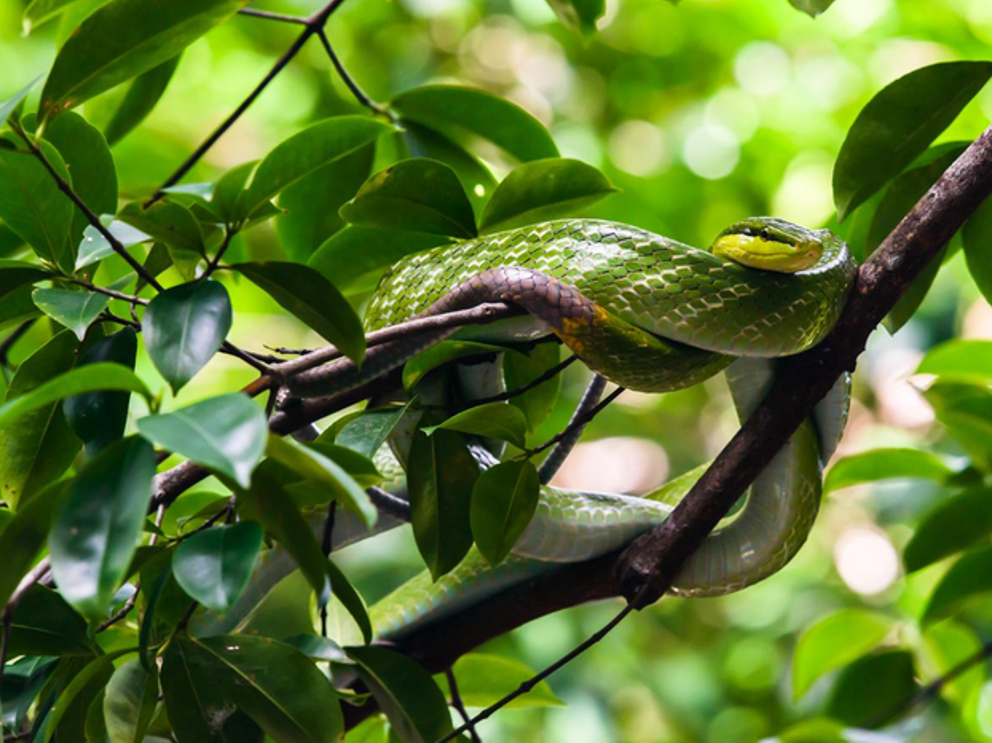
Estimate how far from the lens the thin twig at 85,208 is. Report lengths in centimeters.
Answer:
55cm
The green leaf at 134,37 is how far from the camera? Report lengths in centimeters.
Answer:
59cm
